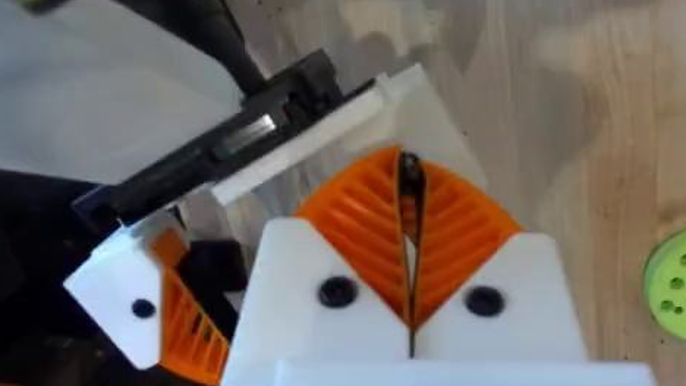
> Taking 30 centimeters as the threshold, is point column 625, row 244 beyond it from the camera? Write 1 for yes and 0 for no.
1
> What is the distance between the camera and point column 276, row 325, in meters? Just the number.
0.131
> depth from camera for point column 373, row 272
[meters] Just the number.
0.152
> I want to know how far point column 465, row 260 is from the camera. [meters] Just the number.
0.158
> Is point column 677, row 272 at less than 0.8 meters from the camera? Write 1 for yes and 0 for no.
1
